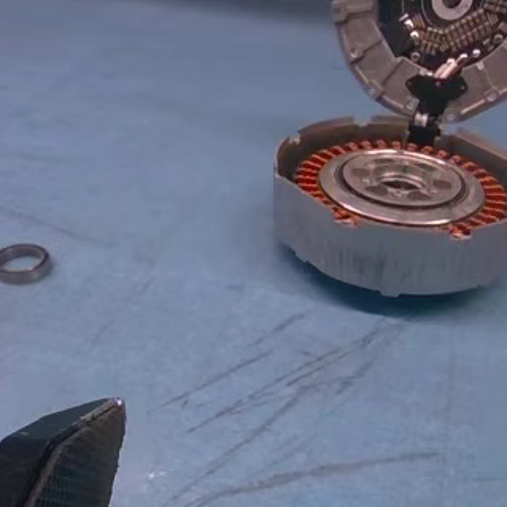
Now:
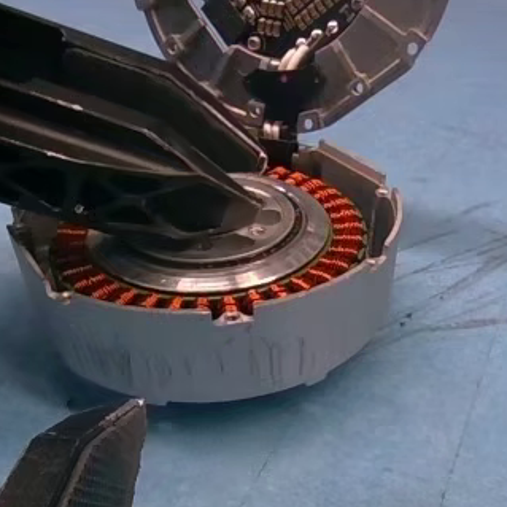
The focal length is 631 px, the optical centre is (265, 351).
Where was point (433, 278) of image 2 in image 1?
[239, 423]
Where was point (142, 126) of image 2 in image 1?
moved
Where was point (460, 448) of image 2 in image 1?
out of view
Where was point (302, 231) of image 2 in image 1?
moved
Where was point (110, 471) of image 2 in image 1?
on the gripper
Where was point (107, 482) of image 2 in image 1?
on the gripper
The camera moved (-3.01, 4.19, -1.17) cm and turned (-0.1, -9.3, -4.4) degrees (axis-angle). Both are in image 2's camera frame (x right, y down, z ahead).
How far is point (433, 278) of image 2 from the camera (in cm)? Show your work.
Match in image 1: (239, 423)
Lens distortion: small
With the camera's turn undone = (239, 423) rotated by (0.1, 9.3, 4.4) degrees = (336, 424)
Parallax in y = 424 - 278 = 146 px
Pixels from centre = 424 - 351 = 73 px
Depth = (focal length · move down - pixels from centre · move ahead) / parallax = (631 · 4.19 - 73 · (-1.17)) / 146 = (2643.89 - (-85.41)) / 146 = 2729.3 / 146 = 18.7 cm
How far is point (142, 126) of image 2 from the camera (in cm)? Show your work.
Match in image 1: it moved, so can't triangulate
Depth ≈ 13.0 cm
